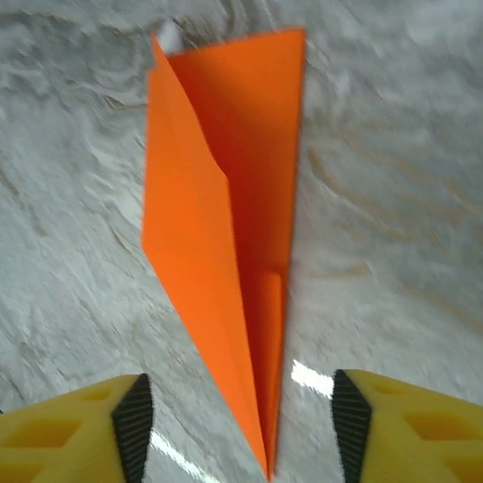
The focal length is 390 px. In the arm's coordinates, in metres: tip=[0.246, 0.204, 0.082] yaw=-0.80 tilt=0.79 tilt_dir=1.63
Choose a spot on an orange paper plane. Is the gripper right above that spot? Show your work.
Orange paper plane: at (223, 111)
Going straight down, the gripper lands at: (354, 339)
Offset right in the picture ≈ -0.055 m
Offset up in the picture ≈ 0.100 m
Picture right, in the arm's axes = (cos(yaw), sin(yaw)) = (cos(-0.80), sin(-0.80)) = (0.697, -0.717)
Picture up, in the arm's axes = (-sin(yaw), cos(yaw)) = (0.717, 0.697)
Move = offset right × picture right + offset up × picture up = -0.055 × (0.697, -0.717) + 0.100 × (0.717, 0.697) = (0.033, 0.109) m
Target = tip + move = (0.246, 0.204) + (0.033, 0.109) = (0.279, 0.313) m
Distance to move = √(0.033² + 0.109²) = 0.114 m
Lined up (within 0.02 m)? 0.114 ≥ 0.02, so no
